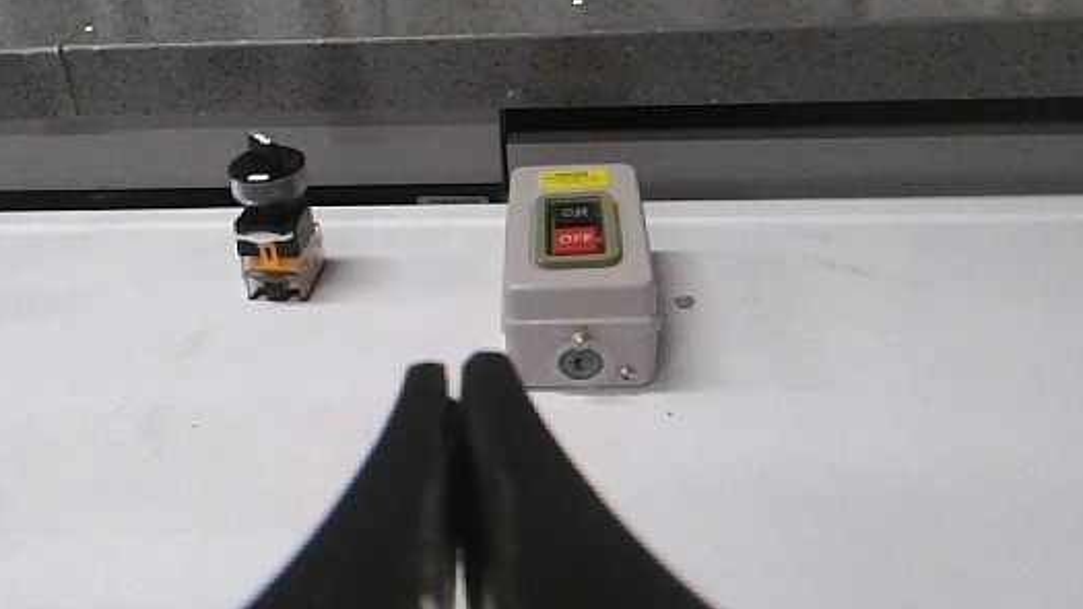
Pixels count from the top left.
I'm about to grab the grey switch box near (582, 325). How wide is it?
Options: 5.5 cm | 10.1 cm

5.5 cm

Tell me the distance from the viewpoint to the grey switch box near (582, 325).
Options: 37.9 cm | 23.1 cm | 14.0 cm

37.9 cm

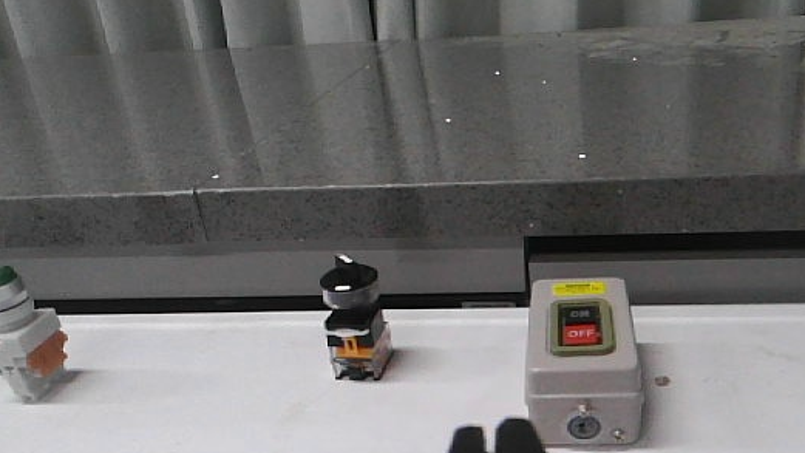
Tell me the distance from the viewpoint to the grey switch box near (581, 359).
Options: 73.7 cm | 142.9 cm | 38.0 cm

38.0 cm

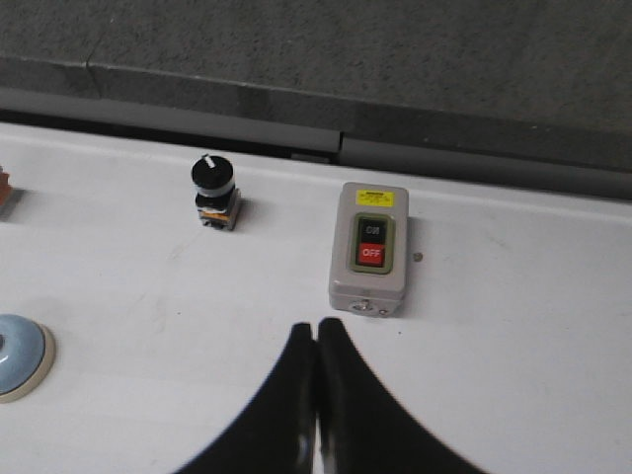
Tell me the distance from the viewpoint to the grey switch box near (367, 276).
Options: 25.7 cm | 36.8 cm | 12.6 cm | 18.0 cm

36.8 cm

